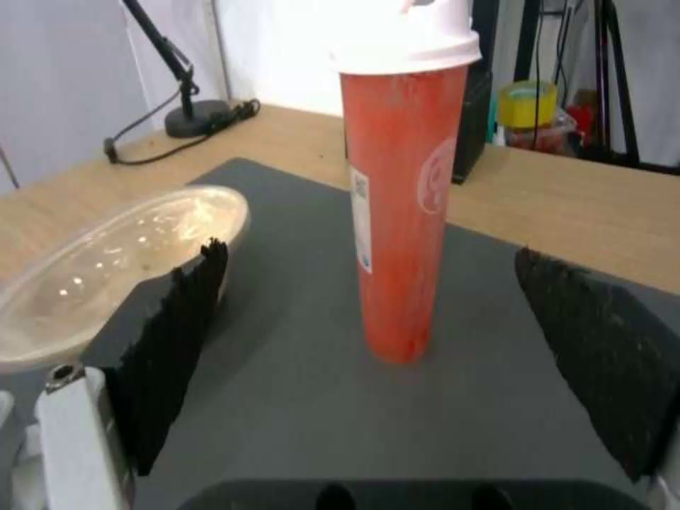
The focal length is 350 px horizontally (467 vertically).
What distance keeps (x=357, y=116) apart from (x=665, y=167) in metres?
2.709

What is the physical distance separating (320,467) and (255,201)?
333 millimetres

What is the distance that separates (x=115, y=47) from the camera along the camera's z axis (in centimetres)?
103.6

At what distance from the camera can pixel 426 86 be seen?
178 mm

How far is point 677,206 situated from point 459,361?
347mm

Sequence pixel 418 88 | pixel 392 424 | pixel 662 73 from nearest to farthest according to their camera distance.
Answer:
pixel 418 88, pixel 392 424, pixel 662 73

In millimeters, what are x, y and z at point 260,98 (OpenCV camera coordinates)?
(-208, -306, 888)

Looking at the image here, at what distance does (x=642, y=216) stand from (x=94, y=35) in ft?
4.248

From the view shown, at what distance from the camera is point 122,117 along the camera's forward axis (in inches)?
42.72

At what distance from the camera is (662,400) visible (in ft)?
0.229

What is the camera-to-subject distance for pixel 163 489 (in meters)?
0.227

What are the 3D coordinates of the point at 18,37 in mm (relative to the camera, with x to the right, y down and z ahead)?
(-795, -404, 840)

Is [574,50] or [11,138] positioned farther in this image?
[574,50]

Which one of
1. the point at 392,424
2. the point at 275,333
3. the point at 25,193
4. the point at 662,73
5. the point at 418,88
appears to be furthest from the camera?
the point at 662,73

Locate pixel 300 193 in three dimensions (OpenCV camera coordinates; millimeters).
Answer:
(-58, -68, 502)

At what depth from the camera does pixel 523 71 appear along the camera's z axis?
110.4 cm

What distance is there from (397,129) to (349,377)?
0.154 m

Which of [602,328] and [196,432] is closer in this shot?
[602,328]

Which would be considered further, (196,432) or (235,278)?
(235,278)

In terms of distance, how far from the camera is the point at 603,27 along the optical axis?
1837mm

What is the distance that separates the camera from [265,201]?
19.41 inches

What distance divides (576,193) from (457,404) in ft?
1.071

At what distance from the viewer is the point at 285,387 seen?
0.275 metres
